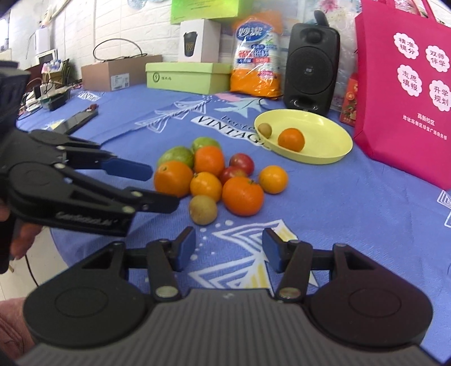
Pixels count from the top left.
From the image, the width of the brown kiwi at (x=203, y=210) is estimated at 1.0 in.
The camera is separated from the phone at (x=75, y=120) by 15.7 in.
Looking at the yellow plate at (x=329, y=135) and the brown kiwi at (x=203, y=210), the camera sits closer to the brown kiwi.
